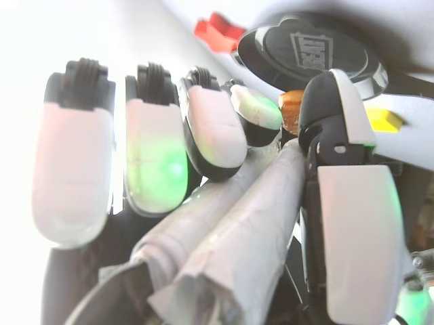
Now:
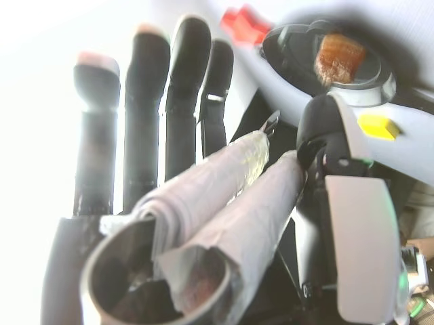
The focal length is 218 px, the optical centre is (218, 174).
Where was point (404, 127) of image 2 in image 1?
[407, 117]
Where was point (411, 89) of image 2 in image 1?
[405, 76]
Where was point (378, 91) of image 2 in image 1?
[369, 83]
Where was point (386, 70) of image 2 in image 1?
[374, 60]
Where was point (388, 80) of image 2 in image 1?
[378, 69]
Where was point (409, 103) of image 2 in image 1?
[406, 91]
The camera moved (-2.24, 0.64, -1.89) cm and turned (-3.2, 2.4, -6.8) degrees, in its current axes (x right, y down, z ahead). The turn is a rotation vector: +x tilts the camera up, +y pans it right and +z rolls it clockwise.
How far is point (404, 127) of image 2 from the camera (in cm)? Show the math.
Same point in image 1: (407, 117)
Lens distortion: too large to triangulate
Depth ~ 30.7 cm
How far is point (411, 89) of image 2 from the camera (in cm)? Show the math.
Same point in image 1: (405, 76)
Lens distortion: too large to triangulate
Depth ~ 20.8 cm
